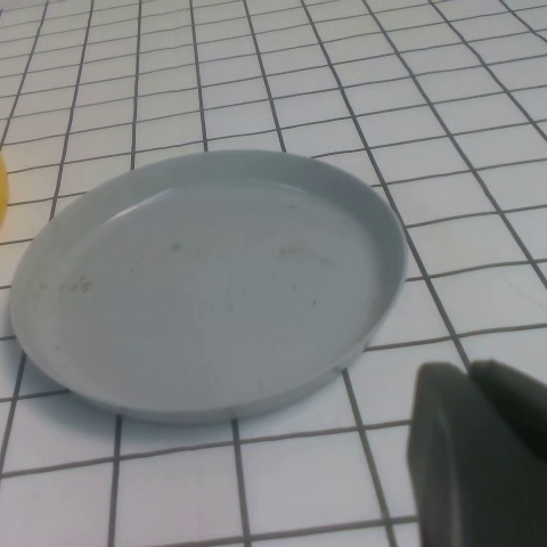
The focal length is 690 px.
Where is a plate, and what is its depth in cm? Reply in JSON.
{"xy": [212, 284], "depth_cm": 35.2}
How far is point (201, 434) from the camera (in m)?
0.29
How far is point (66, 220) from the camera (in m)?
0.39
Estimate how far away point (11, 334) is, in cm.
35.3
